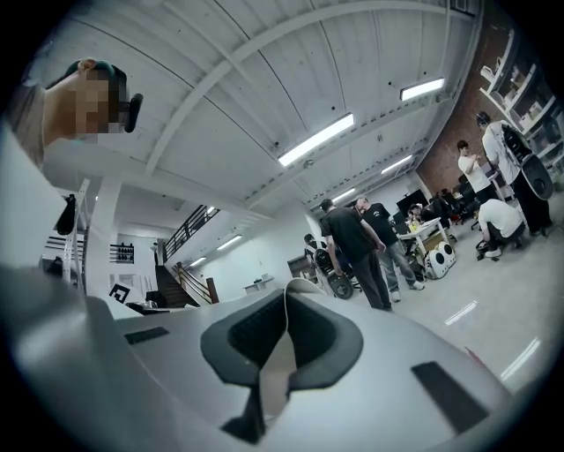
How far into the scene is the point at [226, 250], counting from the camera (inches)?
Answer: Approx. 189.1 inches.
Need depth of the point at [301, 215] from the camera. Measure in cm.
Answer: Approx. 377.4 centimeters.
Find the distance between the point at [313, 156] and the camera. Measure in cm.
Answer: Approx. 241.0 centimeters.
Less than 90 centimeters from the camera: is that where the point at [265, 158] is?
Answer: Nope.
